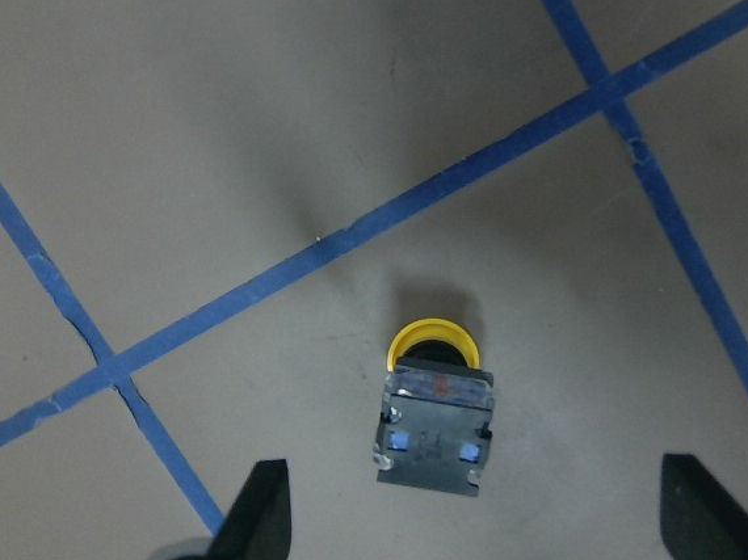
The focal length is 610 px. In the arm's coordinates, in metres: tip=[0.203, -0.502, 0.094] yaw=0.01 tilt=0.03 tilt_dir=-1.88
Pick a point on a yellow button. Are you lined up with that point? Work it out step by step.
Yellow button: at (433, 424)
Where the gripper would land: (463, 414)
Error right in the image ≈ -0.010 m
Error up in the image ≈ -0.003 m
Image right, in the arm's axes = (cos(yaw), sin(yaw)) = (cos(0.01), sin(0.01)) = (1.000, 0.010)
Image up, in the arm's axes = (-sin(yaw), cos(yaw)) = (-0.010, 1.000)
Move = error right × image right + error up × image up = -0.010 × (1.000, 0.010) + (-0.003) × (-0.010, 1.000) = (-0.010, -0.003) m
Goal = tip + move = (0.203, -0.502) + (-0.010, -0.003) = (0.193, -0.505) m
Length of the move = √((-0.010)² + (-0.003)²) = 0.010 m
Lined up (within 0.02 m)? 0.010 < 0.02, so yes
